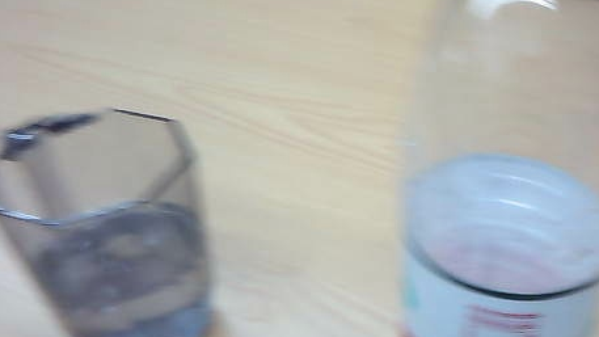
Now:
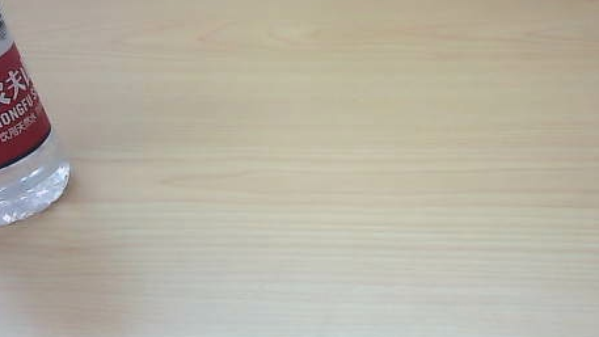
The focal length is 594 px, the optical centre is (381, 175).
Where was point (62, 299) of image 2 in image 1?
out of view
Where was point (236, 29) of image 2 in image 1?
out of view
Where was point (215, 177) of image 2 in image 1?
out of view
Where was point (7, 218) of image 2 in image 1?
out of view
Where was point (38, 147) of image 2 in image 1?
out of view
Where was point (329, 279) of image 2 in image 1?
out of view
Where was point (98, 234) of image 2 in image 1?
out of view
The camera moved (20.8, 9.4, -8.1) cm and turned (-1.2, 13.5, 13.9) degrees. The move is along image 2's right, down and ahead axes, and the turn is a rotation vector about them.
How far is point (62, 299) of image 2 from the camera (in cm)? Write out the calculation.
Same point in image 1: out of view, so can't triangulate
Estimated depth ≈ 27.5 cm
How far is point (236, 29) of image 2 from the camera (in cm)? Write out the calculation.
Same point in image 1: out of view, so can't triangulate
Estimated depth ≈ 50.7 cm
